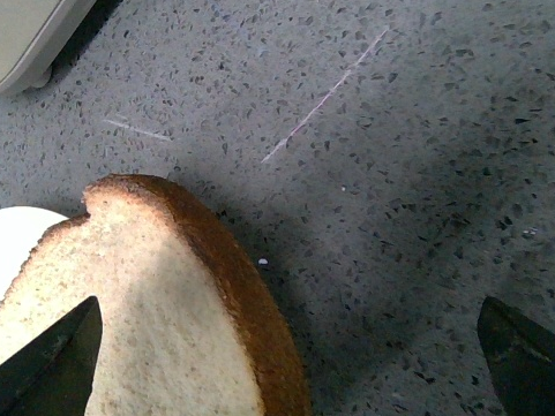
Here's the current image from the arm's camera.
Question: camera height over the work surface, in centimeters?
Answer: 12.1 cm

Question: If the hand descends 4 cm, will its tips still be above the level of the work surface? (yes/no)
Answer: no

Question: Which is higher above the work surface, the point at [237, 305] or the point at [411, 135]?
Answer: the point at [237, 305]

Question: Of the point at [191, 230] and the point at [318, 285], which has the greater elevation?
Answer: the point at [191, 230]

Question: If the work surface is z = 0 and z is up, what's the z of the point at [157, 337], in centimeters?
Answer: 3.5 cm

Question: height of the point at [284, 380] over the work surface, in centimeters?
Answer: 3.7 cm

